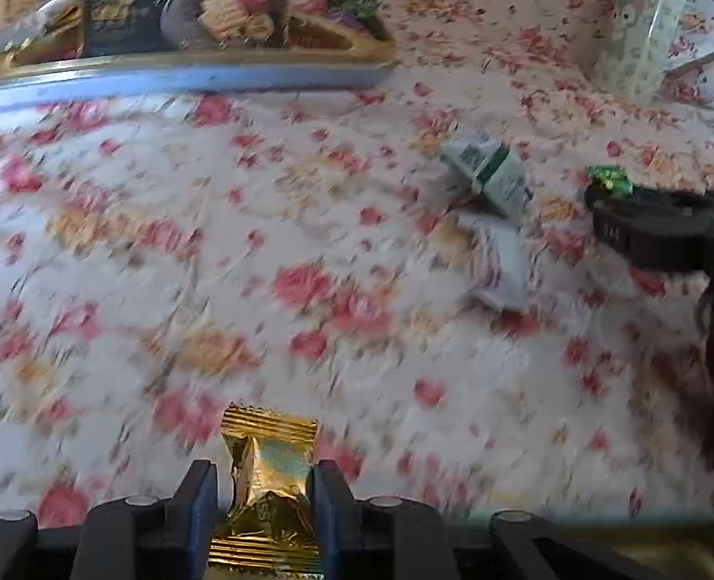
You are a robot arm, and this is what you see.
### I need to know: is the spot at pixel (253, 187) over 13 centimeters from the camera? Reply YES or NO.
YES

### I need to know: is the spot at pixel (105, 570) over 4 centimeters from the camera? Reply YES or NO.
YES

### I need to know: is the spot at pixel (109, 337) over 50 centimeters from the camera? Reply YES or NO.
NO

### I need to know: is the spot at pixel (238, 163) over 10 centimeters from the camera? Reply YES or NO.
YES

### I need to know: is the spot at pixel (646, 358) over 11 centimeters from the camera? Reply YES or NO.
YES

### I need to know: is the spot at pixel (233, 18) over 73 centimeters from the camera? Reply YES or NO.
NO

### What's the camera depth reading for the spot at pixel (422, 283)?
28.6 centimeters

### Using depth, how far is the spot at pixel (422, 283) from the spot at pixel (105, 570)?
23.0 centimeters

